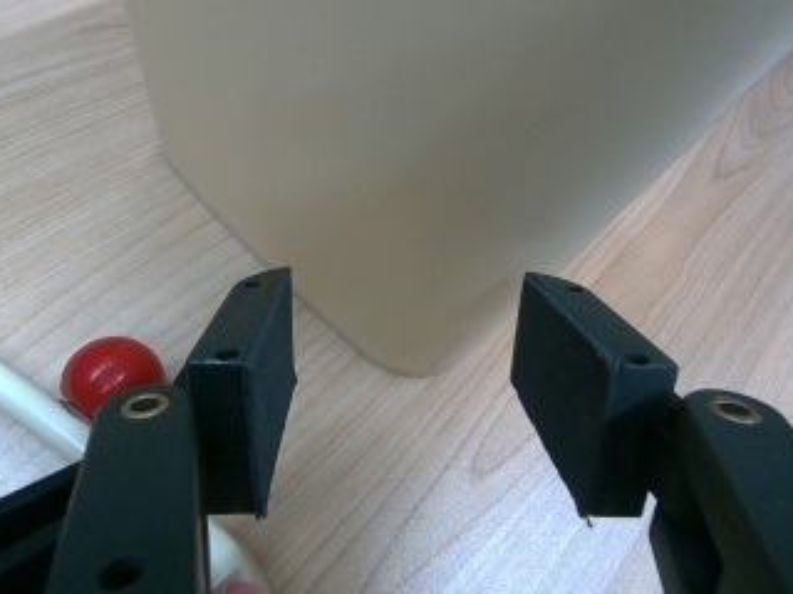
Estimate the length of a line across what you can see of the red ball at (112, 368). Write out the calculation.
Physical size: about 2.3 cm
Edge pixels: (62, 393), (149, 351)
Size in the image = sqrt((149 - 62)^2 + (393 - 351)^2) = 97 px
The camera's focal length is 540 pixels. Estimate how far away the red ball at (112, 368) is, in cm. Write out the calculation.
Depth = focal length * physical size / size in the image = 540 * 2.3 / 97 = 12.8 cm
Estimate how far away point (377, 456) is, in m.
0.156
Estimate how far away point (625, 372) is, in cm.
7.2
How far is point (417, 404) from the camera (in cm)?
16.6
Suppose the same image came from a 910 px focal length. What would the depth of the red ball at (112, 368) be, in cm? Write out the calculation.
Depth = focal length * physical size / size in the image = 910 * 2.3 / 97 = 21.6 cm
